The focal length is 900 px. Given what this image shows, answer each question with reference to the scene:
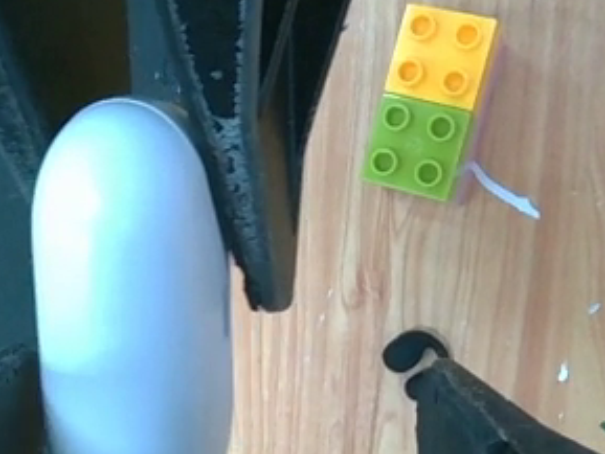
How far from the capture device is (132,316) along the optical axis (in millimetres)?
122

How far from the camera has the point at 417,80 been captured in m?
0.31

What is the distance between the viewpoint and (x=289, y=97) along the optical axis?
0.15 metres

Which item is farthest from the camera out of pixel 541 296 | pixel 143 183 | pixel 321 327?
pixel 321 327

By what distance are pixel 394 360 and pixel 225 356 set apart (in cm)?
21.4

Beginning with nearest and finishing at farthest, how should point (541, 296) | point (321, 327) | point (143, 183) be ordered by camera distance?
point (143, 183), point (541, 296), point (321, 327)

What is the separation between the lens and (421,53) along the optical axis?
313 mm

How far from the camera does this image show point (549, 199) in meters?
0.34

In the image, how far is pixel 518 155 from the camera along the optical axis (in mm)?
341

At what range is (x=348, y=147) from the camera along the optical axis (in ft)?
1.18

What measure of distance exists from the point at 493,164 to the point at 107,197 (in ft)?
0.80

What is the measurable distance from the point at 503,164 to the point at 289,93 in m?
0.20

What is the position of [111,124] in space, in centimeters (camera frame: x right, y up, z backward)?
(-2.7, 1.4, -12.5)

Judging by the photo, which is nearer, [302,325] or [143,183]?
[143,183]

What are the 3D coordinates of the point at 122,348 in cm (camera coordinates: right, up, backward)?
(-2.5, -1.7, -12.3)

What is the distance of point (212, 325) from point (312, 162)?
23.6 cm

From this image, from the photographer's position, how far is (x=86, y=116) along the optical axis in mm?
128

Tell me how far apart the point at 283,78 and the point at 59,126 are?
0.04m

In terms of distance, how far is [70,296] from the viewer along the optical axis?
0.404ft

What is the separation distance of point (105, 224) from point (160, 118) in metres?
0.02

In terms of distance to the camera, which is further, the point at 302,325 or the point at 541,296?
the point at 302,325

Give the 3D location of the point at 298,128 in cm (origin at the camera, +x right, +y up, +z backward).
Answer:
(-0.1, 1.7, -15.8)
